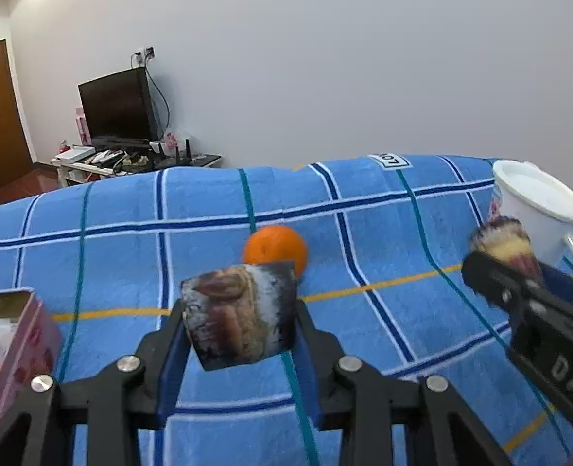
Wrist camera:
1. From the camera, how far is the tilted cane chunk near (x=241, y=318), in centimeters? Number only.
9.4
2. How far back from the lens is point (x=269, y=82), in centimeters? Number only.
117.9
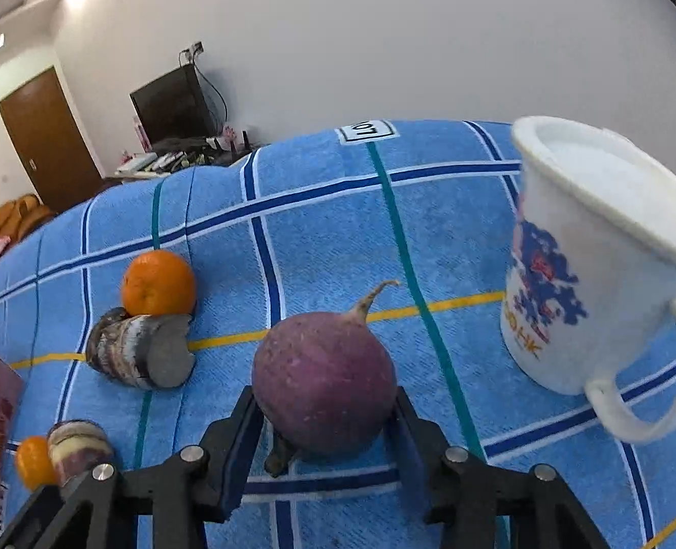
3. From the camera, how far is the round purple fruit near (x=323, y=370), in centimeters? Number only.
8.5
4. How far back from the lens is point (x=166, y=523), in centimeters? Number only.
4.0
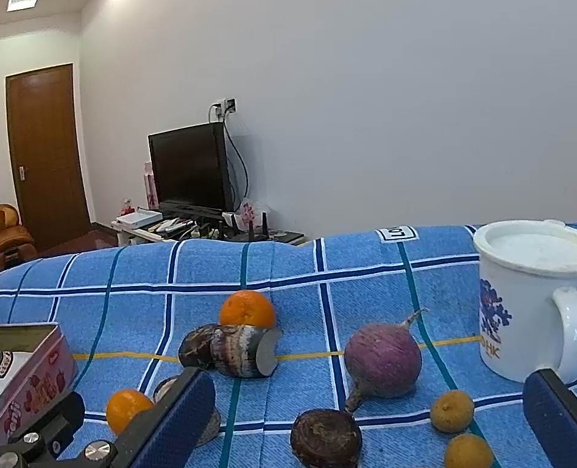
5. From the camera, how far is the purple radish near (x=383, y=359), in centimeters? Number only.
21.1
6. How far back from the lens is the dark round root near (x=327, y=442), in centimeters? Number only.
17.4
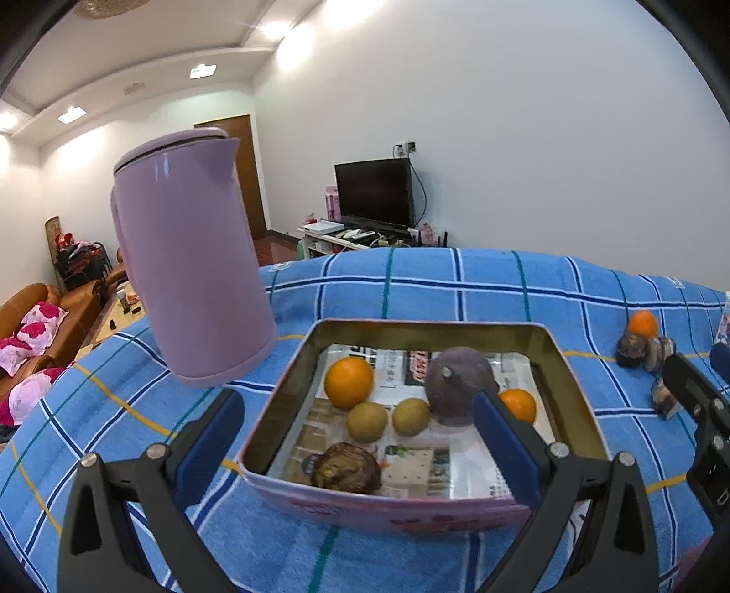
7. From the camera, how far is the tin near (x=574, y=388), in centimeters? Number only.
14.0
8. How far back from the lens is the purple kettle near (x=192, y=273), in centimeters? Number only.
19.9
